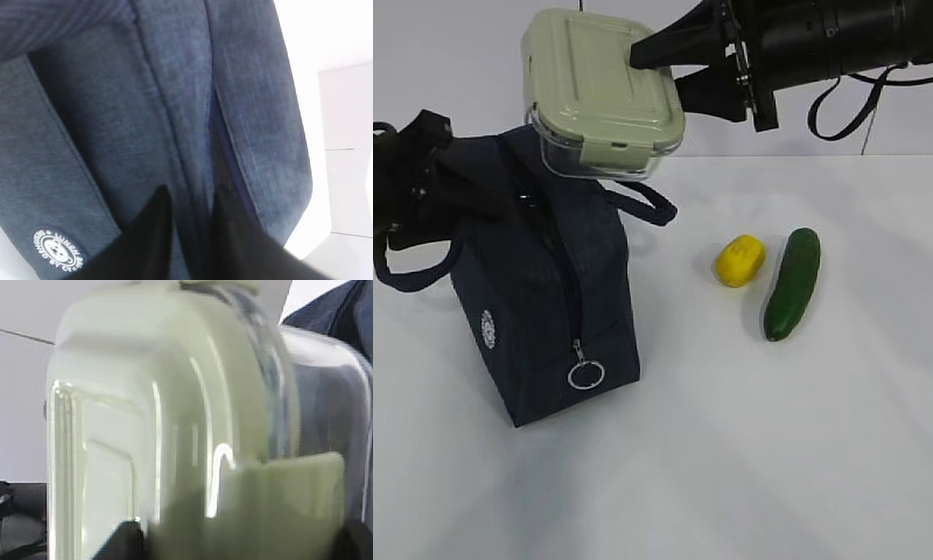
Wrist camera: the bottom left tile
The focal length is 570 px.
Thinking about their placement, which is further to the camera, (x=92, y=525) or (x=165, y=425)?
(x=92, y=525)

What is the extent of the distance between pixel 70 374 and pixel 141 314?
31 mm

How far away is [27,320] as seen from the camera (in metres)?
0.967

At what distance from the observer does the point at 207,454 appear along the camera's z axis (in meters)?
0.098

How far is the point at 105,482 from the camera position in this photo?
13.3 cm

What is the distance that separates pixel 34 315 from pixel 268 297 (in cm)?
39.0

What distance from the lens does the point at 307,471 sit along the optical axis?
0.319 ft

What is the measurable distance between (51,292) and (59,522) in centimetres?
84.9

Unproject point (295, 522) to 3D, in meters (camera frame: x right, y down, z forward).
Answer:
(0.019, 0.018, 0.097)

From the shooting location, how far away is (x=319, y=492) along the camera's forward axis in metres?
0.099

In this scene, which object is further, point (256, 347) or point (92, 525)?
point (92, 525)

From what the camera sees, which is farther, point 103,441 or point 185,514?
point 103,441

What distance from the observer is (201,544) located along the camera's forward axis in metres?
0.099

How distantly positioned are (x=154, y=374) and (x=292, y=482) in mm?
32

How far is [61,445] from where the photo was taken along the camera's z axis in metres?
0.155

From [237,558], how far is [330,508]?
20 mm

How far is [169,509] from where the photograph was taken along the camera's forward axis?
0.102 metres

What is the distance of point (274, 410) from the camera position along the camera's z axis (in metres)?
0.101

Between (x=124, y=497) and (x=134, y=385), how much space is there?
2.8 centimetres

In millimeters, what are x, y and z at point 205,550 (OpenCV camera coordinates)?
(3, 23, 99)

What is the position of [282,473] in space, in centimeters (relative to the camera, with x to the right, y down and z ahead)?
(1.6, 0.9, 9.5)
